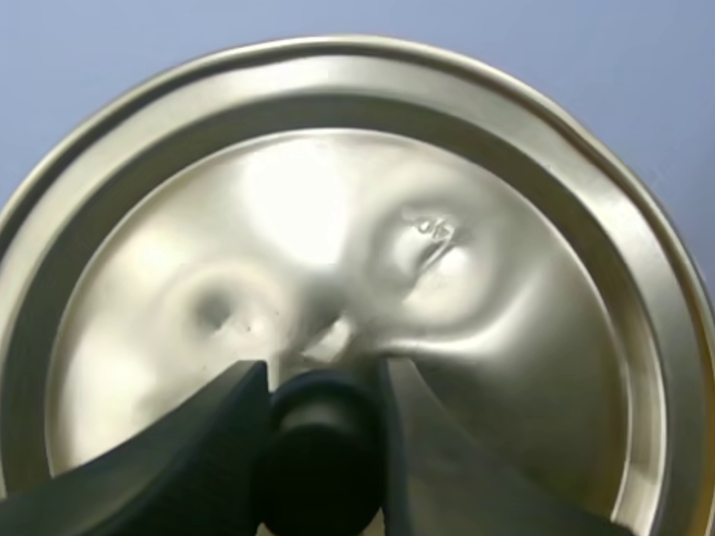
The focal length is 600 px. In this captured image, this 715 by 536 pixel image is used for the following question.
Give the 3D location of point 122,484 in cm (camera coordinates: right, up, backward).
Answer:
(-2.9, -2.7, -7.7)

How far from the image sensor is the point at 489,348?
0.145 metres

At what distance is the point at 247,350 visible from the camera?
0.147 metres

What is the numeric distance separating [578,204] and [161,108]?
0.332ft

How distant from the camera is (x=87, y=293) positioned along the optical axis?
0.496 feet

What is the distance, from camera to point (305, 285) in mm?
146

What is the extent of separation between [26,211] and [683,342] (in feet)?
0.516

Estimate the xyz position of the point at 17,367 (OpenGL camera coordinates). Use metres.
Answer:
(-0.080, -0.023, -0.146)

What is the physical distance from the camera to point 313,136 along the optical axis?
0.147 metres

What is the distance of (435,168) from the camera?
0.146m

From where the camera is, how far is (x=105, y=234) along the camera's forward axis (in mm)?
149

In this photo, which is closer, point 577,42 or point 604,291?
point 604,291

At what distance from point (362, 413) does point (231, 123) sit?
7.5cm

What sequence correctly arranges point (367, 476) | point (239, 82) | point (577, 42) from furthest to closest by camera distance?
point (577, 42) > point (239, 82) > point (367, 476)

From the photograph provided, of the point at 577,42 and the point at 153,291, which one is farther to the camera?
the point at 577,42

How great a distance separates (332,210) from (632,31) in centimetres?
27.0

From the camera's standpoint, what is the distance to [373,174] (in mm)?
146

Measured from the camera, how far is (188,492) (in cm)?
8.5

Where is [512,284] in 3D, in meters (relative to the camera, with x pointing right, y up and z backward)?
(0.038, -0.004, -0.145)

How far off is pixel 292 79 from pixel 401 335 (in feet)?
0.218

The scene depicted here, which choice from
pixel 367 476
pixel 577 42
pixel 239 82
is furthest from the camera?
pixel 577 42

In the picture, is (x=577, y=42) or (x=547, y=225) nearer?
(x=547, y=225)

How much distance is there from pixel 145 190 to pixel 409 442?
9.6 centimetres
